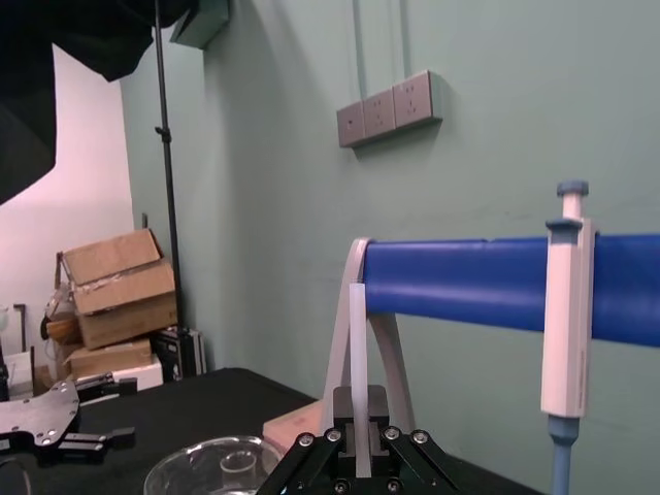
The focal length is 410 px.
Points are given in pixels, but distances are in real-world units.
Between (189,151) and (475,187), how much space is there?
136.5 centimetres

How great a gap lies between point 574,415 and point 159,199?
7.374 ft

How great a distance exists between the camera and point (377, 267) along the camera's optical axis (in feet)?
1.30

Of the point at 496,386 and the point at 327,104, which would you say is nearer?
the point at 496,386

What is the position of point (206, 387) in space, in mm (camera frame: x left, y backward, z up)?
(243, -771, -254)

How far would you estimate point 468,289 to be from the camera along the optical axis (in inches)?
12.65

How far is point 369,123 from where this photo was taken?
0.87 m

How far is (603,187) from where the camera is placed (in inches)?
22.80

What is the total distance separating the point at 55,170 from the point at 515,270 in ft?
8.96

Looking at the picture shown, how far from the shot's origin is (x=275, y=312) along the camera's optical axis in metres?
1.31

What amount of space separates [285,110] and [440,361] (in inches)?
31.70

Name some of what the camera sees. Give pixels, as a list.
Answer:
- stirring rod [357,351]

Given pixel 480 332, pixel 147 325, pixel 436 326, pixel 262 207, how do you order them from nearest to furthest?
pixel 480 332 → pixel 436 326 → pixel 262 207 → pixel 147 325

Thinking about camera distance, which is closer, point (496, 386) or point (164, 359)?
point (496, 386)

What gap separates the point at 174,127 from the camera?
1843 millimetres

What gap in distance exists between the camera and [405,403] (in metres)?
0.46

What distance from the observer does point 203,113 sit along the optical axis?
5.211ft

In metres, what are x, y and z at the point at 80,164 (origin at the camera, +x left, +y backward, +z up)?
(1.515, -2.410, 0.537)
